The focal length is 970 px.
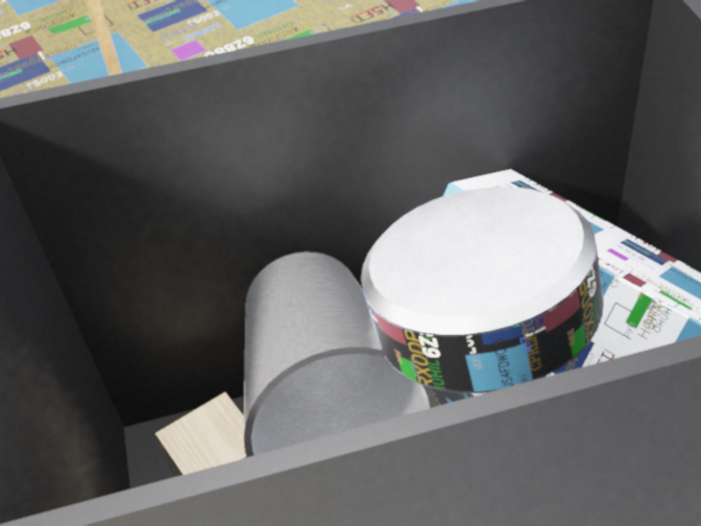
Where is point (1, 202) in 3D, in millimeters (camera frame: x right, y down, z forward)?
(-135, -23, 380)

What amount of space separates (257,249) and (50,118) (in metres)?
0.119

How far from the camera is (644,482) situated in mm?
318

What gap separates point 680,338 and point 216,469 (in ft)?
0.661

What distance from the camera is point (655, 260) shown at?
42.3cm

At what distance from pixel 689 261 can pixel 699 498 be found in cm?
14.3

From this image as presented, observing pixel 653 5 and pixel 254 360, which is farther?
pixel 653 5

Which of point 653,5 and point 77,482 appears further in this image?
point 653,5

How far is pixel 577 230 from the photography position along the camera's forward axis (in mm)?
335

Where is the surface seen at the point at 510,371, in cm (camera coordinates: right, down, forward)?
(5.3, 3.6, 32.1)

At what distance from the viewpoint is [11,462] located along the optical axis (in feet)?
1.010

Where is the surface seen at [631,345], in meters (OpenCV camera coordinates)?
(0.113, 0.033, 0.384)

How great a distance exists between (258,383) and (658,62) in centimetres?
23.0

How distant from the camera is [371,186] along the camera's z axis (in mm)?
459

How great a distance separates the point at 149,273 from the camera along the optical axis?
1.520 ft

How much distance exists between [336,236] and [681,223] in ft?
0.541

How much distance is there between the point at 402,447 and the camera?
0.266 metres

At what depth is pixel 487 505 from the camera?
0.301m

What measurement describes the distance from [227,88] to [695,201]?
0.695 ft

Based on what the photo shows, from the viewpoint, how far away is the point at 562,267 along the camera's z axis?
1.052 feet
